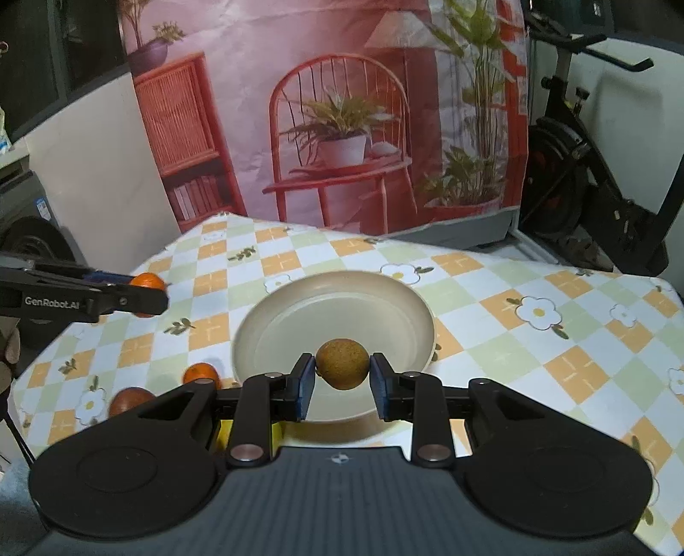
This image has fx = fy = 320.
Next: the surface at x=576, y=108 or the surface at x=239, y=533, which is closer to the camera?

The surface at x=239, y=533, I think.

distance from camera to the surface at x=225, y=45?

613 mm from the camera.

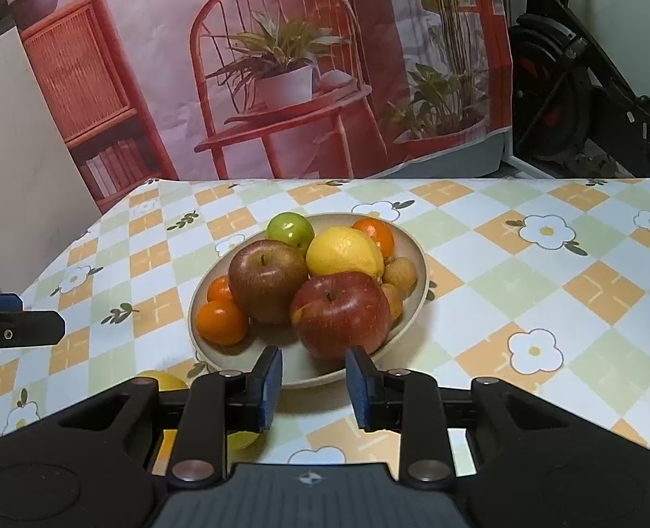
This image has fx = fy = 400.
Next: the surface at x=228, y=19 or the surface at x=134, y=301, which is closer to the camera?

The surface at x=134, y=301, I think.

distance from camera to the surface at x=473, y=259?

333 mm from the camera.

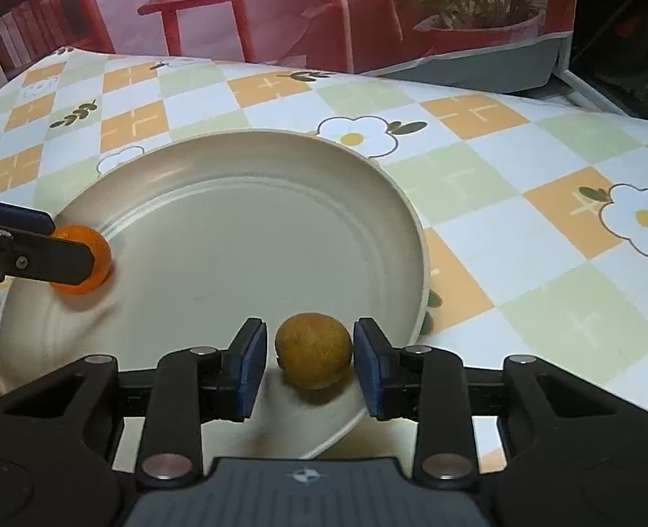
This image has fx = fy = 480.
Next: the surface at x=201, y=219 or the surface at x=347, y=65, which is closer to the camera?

The surface at x=201, y=219, I think.

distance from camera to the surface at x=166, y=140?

315 mm from the camera.

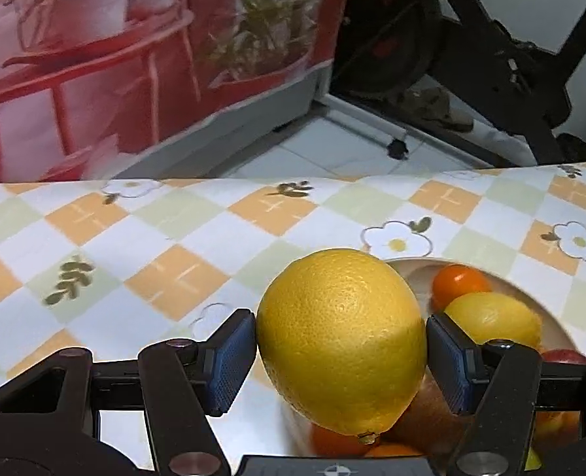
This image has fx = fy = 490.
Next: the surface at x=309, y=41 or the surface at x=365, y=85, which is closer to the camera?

The surface at x=309, y=41, I think.

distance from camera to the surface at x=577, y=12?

1106 mm from the camera.

